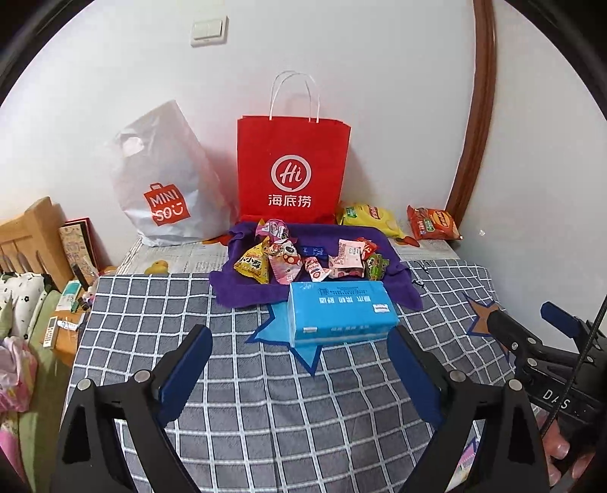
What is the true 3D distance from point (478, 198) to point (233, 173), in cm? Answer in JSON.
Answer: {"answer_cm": 75.8}
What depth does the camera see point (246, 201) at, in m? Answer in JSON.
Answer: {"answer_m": 0.503}
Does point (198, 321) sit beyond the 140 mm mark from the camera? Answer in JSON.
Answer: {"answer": true}
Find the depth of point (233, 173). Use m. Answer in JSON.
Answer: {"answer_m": 0.555}
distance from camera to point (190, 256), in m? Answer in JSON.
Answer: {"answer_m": 0.468}
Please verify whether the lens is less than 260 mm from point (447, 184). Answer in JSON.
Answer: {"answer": false}
